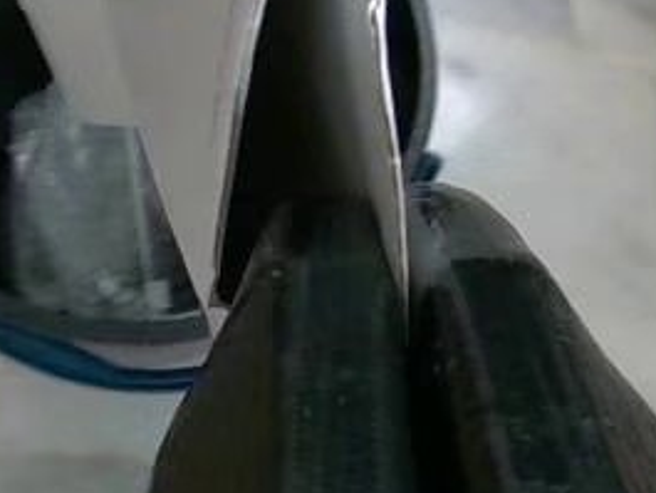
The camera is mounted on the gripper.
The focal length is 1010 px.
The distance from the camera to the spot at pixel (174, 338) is 48.9 cm.
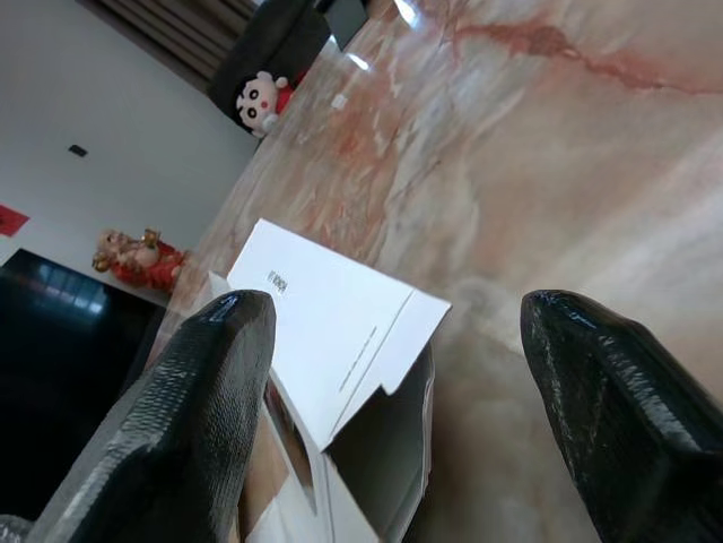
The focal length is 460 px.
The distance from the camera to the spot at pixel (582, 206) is 15.7 cm.
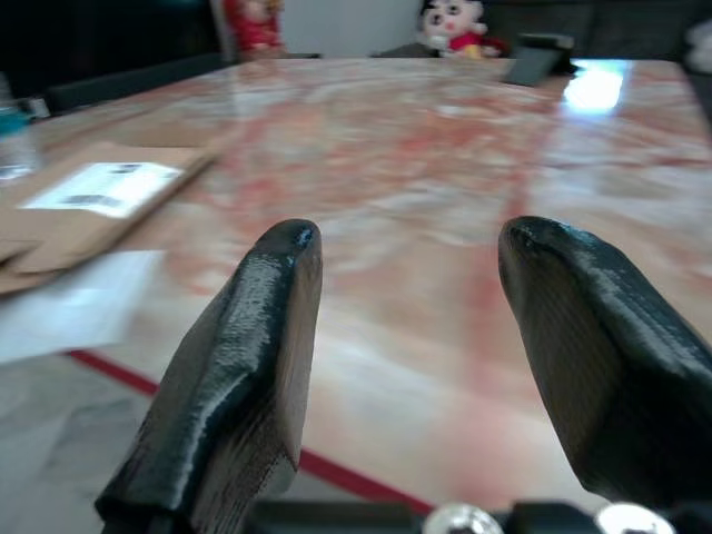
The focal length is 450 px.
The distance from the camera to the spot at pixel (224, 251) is 32.1 cm.
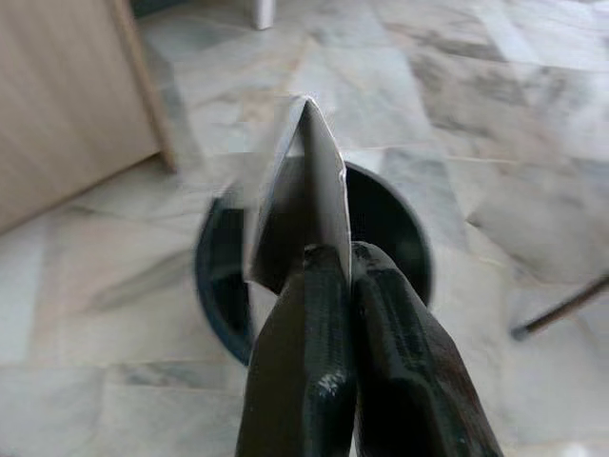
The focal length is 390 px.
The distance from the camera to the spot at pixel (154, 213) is 81.1 cm.
